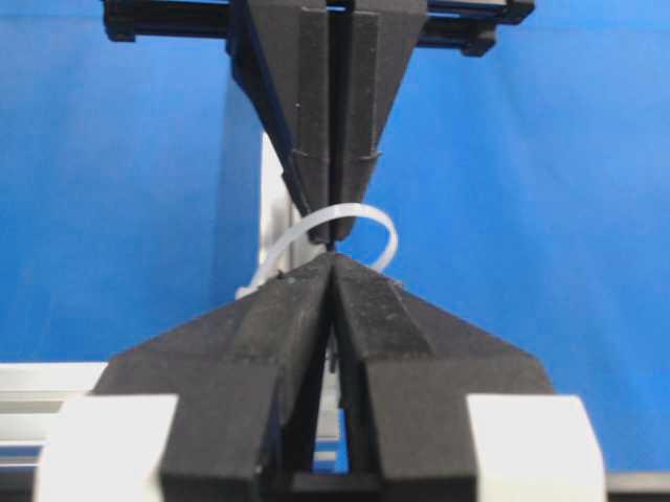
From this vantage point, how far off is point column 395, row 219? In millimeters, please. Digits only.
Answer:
315
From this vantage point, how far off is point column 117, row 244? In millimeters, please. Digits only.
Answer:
297
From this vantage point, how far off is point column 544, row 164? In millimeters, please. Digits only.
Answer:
343
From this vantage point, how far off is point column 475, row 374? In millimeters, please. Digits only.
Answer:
71
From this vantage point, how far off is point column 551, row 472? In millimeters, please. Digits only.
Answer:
61
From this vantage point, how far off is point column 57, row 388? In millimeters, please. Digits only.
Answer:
225
